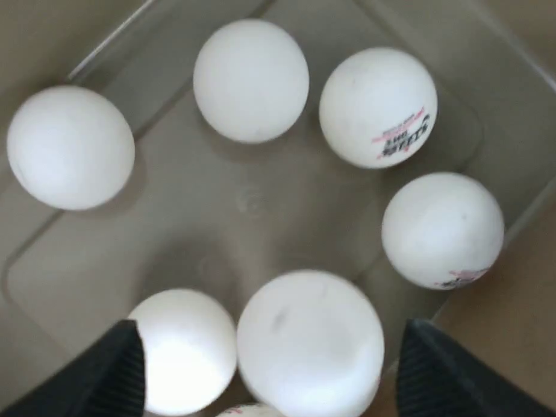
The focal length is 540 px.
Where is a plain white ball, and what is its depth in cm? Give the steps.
Position in the image: (311, 338)
Endpoints: (238, 349), (384, 349)
Size in pixels = 384 - 238 = 146 px
True size ≈ 4.9 cm
Distance = focal length * true size / size in pixels = 540 * 4.9 / 146 = 18.1 cm
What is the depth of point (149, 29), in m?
0.214
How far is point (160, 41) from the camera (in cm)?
21.4
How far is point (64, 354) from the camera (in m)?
0.202
